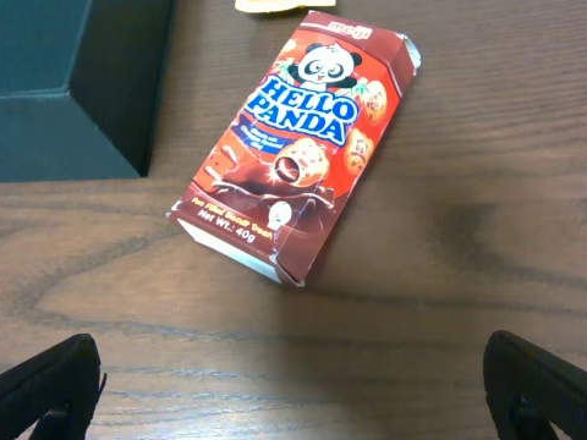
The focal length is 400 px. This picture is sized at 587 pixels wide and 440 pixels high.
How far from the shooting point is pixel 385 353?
0.191 m

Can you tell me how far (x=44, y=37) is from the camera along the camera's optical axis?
0.928 ft

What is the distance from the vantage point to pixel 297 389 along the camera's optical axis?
188 millimetres

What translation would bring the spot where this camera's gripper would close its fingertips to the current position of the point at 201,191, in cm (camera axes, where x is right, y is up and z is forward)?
(-4.1, 4.8, 9.0)

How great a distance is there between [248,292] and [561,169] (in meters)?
0.185

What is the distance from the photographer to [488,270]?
203 millimetres

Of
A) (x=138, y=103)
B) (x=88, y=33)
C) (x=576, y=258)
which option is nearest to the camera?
(x=88, y=33)

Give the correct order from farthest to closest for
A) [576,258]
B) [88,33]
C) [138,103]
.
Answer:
[138,103]
[576,258]
[88,33]

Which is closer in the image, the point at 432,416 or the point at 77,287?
the point at 432,416

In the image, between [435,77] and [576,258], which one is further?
[435,77]

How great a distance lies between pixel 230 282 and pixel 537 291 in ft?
0.507

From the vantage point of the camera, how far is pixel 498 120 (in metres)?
0.236

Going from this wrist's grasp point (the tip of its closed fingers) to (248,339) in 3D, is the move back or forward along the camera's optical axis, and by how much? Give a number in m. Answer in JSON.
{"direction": "forward", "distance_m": 0.102}

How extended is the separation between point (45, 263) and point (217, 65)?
16.2 centimetres

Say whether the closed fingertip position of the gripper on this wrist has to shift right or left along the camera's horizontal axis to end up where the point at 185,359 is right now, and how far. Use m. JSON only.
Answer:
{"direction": "left", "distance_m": 0.051}

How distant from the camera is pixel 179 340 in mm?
199

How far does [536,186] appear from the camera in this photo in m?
0.219

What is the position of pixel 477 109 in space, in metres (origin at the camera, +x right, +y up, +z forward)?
(0.111, 0.067, 0.240)

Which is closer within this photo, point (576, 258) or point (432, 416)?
point (432, 416)

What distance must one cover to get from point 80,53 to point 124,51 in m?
0.046

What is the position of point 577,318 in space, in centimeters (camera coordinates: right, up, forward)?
(13.7, -4.7, 19.2)

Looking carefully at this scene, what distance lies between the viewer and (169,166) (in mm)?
237

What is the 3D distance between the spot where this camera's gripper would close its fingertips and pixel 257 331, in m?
0.107

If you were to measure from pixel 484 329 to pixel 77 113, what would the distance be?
0.215 meters

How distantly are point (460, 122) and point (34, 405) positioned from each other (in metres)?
0.239

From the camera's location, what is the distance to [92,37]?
0.598 ft

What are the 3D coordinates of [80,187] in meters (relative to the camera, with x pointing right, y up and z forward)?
(-0.129, 0.020, 0.235)
